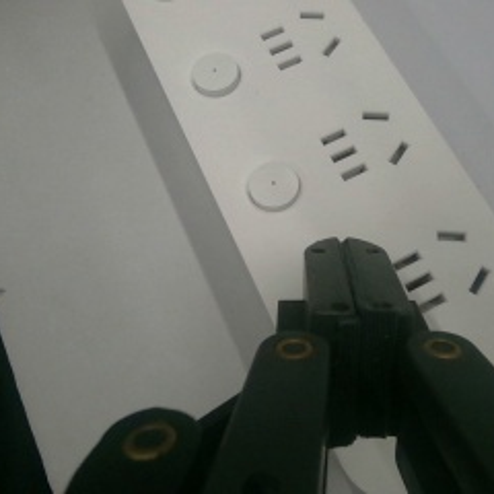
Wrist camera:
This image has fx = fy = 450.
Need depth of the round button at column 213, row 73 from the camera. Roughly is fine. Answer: About 14 cm.
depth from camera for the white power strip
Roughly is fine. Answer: About 13 cm.
